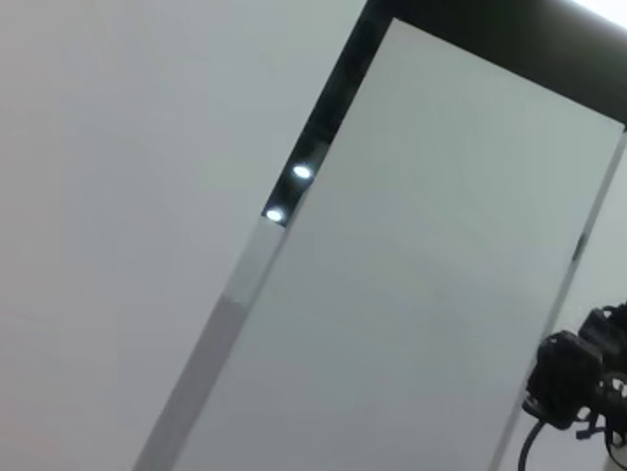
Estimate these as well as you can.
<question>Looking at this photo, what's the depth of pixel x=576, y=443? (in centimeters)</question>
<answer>Roughly 144.5 cm from the viewpoint.</answer>
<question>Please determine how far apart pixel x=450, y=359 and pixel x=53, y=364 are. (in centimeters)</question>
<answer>About 72.0 cm apart.</answer>
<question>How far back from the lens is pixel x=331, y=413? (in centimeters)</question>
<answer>Depth: 136.4 cm.</answer>
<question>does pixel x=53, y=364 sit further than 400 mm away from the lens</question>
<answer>Yes</answer>
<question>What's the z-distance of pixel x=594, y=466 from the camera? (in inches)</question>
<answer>It's 57.0 in away.</answer>
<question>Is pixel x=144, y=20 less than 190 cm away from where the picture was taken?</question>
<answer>Yes</answer>
